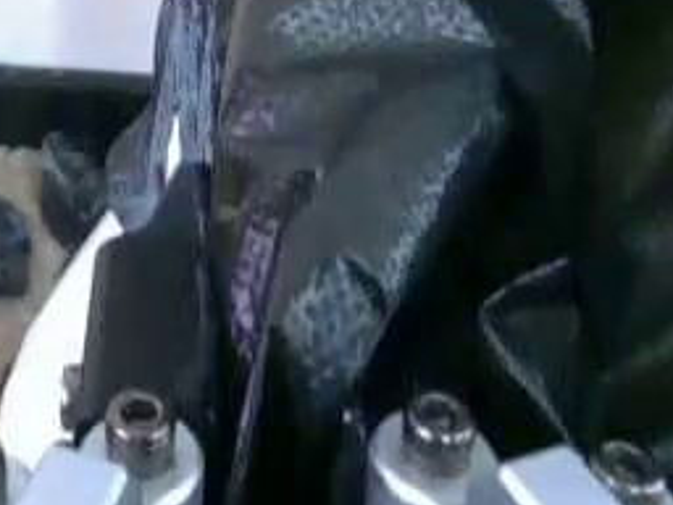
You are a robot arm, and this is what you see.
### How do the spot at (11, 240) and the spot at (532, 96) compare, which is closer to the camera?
The spot at (532, 96).

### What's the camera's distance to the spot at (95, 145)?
Approximately 0.514 meters.

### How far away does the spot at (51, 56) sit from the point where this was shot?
Approximately 0.469 meters.

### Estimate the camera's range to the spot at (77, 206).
Approximately 0.495 meters.

